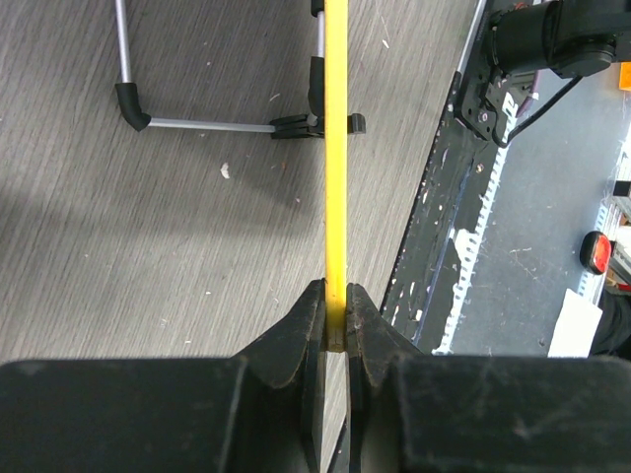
Depth of the spot at (554, 141) from the viewer, in centimetres? Roughly is fine.
Estimated at 57 centimeters.

how far apart the spot at (91, 338) and the spot at (153, 29)
In centimetres, please. Roughly is fine.
The distance is about 18 centimeters.

Does the camera see the spot at (526, 323) from a shorter distance than the spot at (91, 338)? Return a boolean.
false

